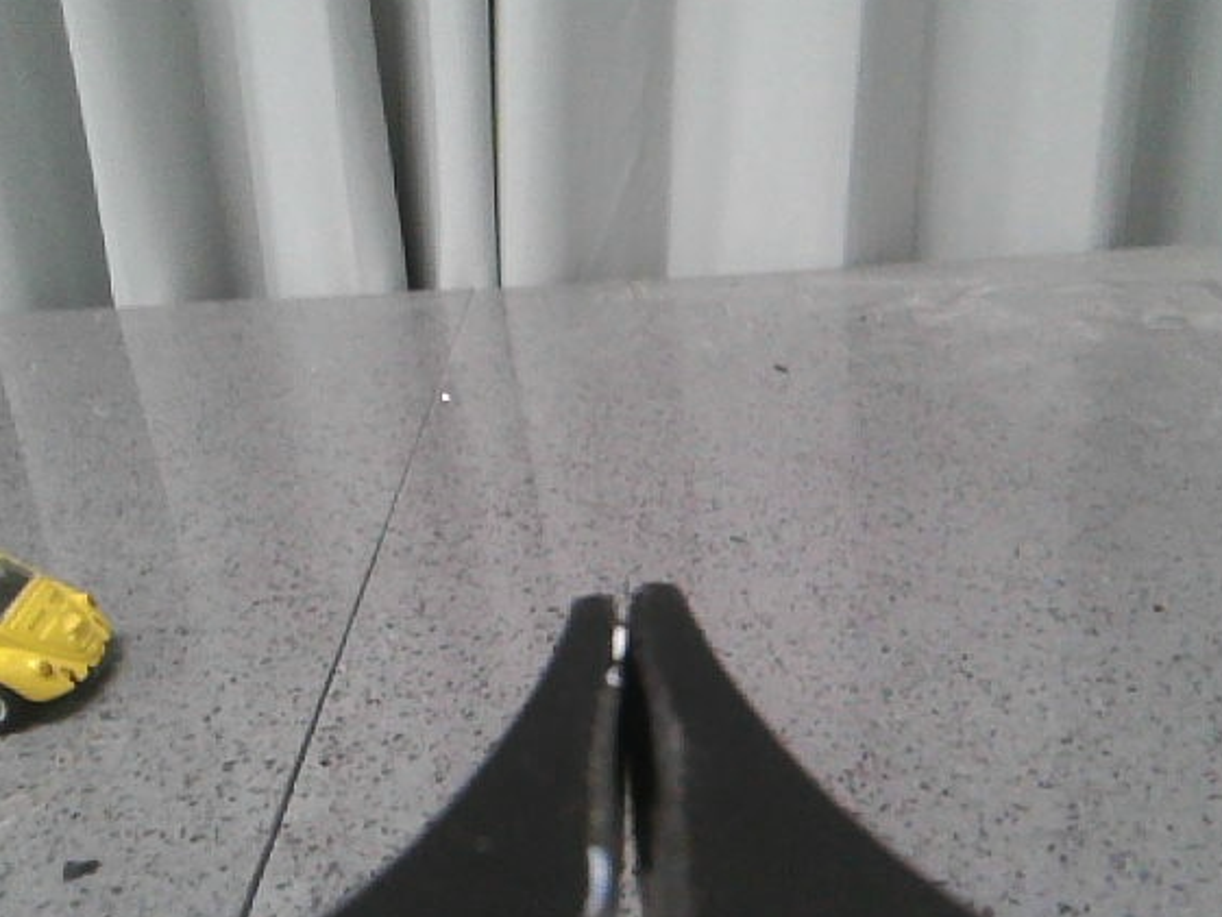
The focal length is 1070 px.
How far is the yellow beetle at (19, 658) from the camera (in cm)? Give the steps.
Real span ≈ 4.2 cm
Opposite edges: (19, 563), (19, 717)
Span in the image = 717 − 563 = 154 px
Depth = focal length × real span ÷ span in the image = 1070 × 4.2 ÷ 154 = 29.2 cm
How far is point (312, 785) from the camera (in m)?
0.258
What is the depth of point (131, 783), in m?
0.262
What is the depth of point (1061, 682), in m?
0.281
